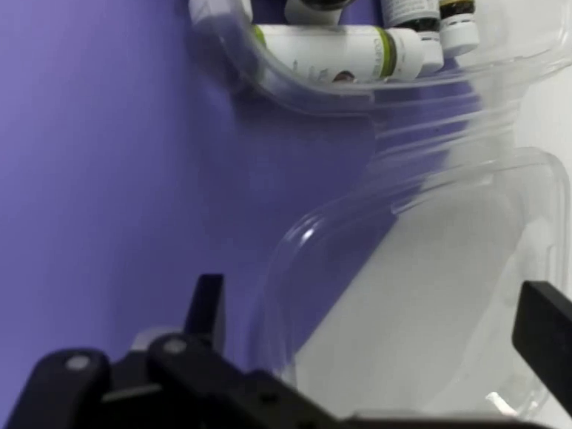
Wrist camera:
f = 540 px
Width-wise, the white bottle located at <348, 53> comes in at 2 centimeters.
